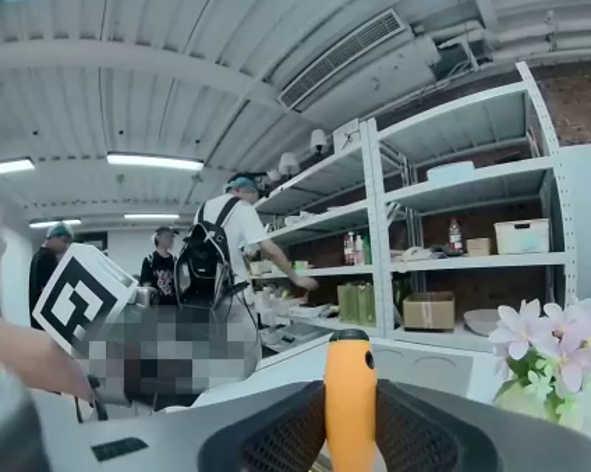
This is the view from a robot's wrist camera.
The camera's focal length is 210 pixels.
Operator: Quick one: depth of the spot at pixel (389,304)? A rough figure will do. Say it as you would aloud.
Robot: one hundred ten centimetres
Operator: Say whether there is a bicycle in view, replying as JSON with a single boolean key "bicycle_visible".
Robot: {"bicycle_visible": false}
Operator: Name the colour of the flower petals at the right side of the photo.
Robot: Pale pink
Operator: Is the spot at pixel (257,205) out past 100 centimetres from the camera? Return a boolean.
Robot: true
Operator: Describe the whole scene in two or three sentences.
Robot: A wide-angle view shows a room with long ceiling lights and metal shelving holding bottles, boxes and other items. A person wearing a backpack reaches toward the shelves while other people stand farther back. In the foreground, dark gripper jaws are around an orange object, with flowers off to the right.
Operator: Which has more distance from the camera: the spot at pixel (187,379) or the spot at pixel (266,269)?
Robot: the spot at pixel (266,269)
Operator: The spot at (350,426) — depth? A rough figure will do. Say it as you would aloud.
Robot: seven centimetres
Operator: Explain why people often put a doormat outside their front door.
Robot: It lets people wipe dirt and moisture off their shoes before they come inside.
